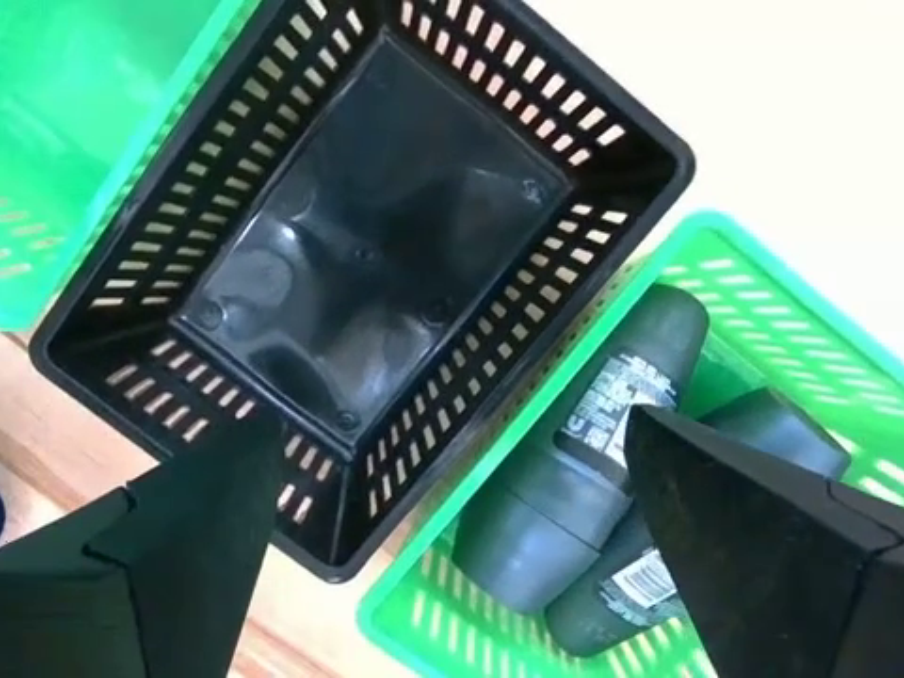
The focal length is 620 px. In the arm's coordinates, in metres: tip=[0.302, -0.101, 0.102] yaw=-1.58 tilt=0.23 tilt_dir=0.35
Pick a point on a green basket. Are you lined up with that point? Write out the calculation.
Green basket: pixel (784, 345)
Where the gripper would land: (464, 354)
Offset right in the image: about 0.099 m
Offset up in the image: about 0.004 m
Image right, in the arm's axes = (cos(yaw), sin(yaw)) = (cos(-1.58), sin(-1.58)) = (-0.009, -1.000)
Image up, in the arm's axes = (-sin(yaw), cos(yaw)) = (1.000, -0.009)
Move = offset right * image right + offset up * image up = 0.099 * (-0.009, -1.000) + 0.004 * (1.000, -0.009) = (0.003, -0.099) m
New position = tip + move = (0.302, -0.101) + (0.003, -0.099) = (0.305, -0.200) m
Distance to move = sqrt(0.003^2 + (-0.099)^2) = 0.099 m
Lined up (within 0.02 m)? 0.099 >= 0.02, so no
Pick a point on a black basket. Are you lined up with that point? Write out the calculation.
Black basket: pixel (403, 191)
Where the gripper would land: (464, 354)
Offset right in the image: about -0.021 m
Offset up in the image: about 0.053 m
Image right, in the arm's axes = (cos(yaw), sin(yaw)) = (cos(-1.58), sin(-1.58)) = (-0.009, -1.000)
Image up, in the arm's axes = (-sin(yaw), cos(yaw)) = (1.000, -0.009)
Move = offset right * image right + offset up * image up = -0.021 * (-0.009, -1.000) + 0.053 * (1.000, -0.009) = (0.053, 0.021) m
New position = tip + move = (0.302, -0.101) + (0.053, 0.021) = (0.355, -0.080) m
Distance to move = sqrt(0.053^2 + 0.021^2) = 0.057 m
Lined up (within 0.02 m)? 0.057 >= 0.02, so no
